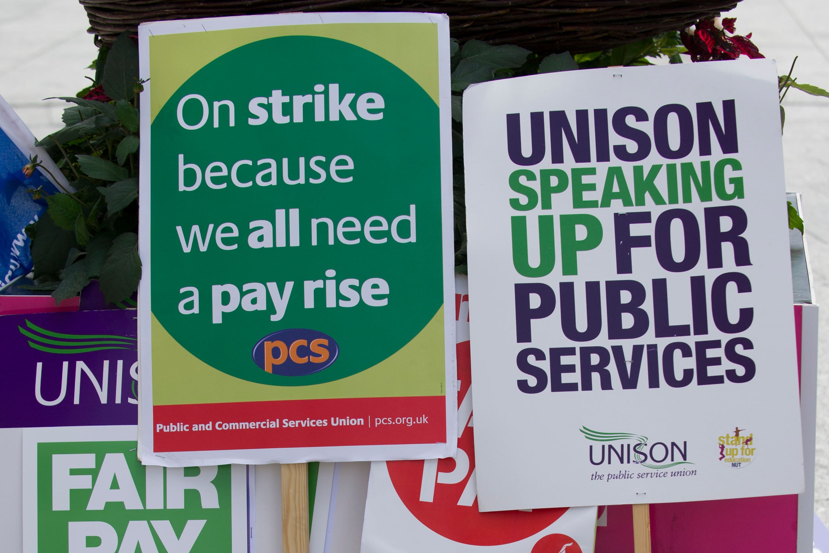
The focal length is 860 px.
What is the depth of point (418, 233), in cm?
118.9
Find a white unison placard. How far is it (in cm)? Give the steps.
Pixel: (629, 289)
Endpoints: (622, 70), (639, 501)
Span in the image = √((639 − 622)² + (501 − 70)²) = 431 px
True span ≈ 59.0 cm
Depth = focal length × true span / span in the image = 860 × 59.0 / 431 = 117.7 cm
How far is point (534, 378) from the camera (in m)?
1.167
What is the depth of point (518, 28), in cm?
126.4
